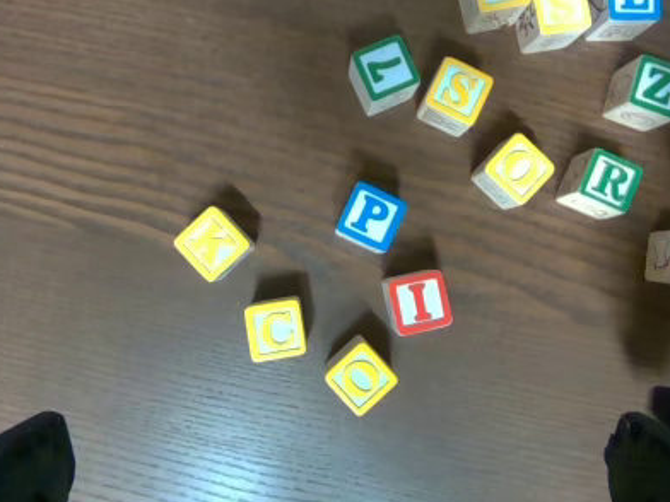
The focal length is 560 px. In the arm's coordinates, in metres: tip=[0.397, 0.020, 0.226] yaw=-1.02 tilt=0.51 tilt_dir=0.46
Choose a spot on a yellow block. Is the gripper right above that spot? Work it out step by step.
Yellow block: pixel (272, 318)
Spot straight below the gripper: (312, 327)
Gap right in the image ≈ -0.022 m
Gap up in the image ≈ 0.008 m
Image right, in the arm's axes = (cos(yaw), sin(yaw)) = (cos(-1.02), sin(-1.02)) = (0.523, -0.852)
Image up, in the arm's axes = (-sin(yaw), cos(yaw)) = (0.852, 0.523)
Move = gap right × image right + gap up × image up = -0.022 × (0.523, -0.852) + 0.008 × (0.852, 0.523) = (-0.005, 0.023) m
Goal = tip + move = (0.397, 0.020) + (-0.005, 0.023) = (0.392, 0.043) m
Length of the move = √((-0.005)² + 0.023²) = 0.024 m
Lined up (within 0.02 m)? 0.024 ≥ 0.02, so no
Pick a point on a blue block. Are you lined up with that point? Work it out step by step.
Blue block: pixel (375, 212)
Spot straight below the gripper: (312, 327)
Gap right in the image ≈ 0.033 m
Gap up in the image ≈ 0.064 m
Image right, in the arm's axes = (cos(yaw), sin(yaw)) = (cos(-1.02), sin(-1.02)) = (0.523, -0.852)
Image up, in the arm's axes = (-sin(yaw), cos(yaw)) = (0.852, 0.523)
Move = gap right × image right + gap up × image up = 0.033 × (0.523, -0.852) + 0.064 × (0.852, 0.523) = (0.072, 0.005) m
Goal = tip + move = (0.397, 0.020) + (0.072, 0.005) = (0.469, 0.025) m
Length of the move = √(0.072² + 0.005²) = 0.072 m
Lined up (within 0.02 m)? 0.072 ≥ 0.02, so no
